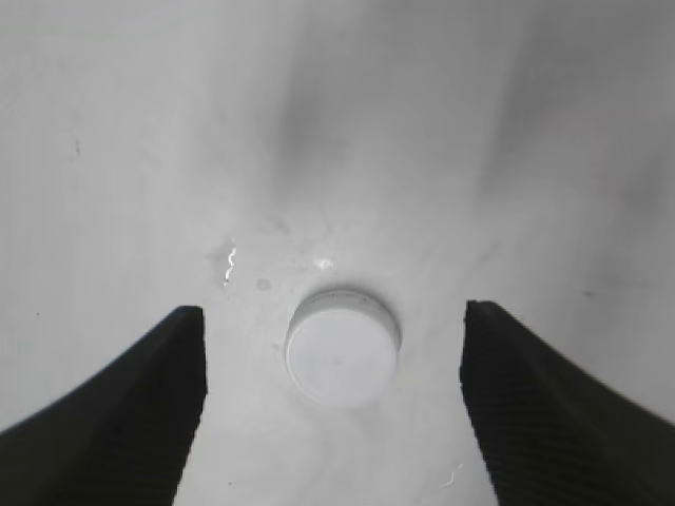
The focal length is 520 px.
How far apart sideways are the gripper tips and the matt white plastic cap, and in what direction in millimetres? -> right by 4
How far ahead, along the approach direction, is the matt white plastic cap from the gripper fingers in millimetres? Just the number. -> 45
